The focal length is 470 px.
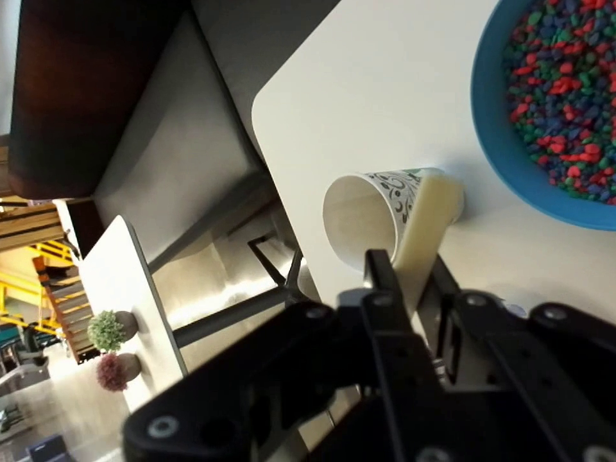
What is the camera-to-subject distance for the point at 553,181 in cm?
32.9

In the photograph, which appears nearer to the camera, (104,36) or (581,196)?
(581,196)

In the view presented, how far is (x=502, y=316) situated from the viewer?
12.1 centimetres

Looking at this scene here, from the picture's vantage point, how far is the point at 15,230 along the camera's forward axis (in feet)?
7.730

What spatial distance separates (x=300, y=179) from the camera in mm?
620

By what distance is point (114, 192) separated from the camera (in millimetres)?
2038

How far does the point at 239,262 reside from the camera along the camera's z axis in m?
2.431

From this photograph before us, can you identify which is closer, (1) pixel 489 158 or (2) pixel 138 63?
(1) pixel 489 158

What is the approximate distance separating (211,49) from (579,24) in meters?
1.054

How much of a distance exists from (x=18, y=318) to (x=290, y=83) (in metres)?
5.315

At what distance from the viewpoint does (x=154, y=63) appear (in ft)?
4.674

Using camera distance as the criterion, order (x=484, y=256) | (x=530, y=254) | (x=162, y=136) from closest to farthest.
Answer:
(x=530, y=254)
(x=484, y=256)
(x=162, y=136)

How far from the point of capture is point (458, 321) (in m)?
0.121

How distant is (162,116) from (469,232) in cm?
126.2

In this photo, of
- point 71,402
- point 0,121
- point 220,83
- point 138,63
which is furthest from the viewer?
point 71,402

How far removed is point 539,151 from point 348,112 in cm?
23.6

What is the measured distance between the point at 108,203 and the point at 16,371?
3.982m

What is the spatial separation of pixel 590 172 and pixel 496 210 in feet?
0.367

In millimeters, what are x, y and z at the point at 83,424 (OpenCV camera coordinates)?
(-2389, 2058, 5038)

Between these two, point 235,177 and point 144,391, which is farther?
point 144,391

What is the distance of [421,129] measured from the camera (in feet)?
1.494

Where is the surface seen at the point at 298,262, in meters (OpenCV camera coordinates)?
(-0.037, 0.127, 1.882)

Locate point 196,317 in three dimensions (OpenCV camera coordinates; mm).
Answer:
(-739, 574, 3119)
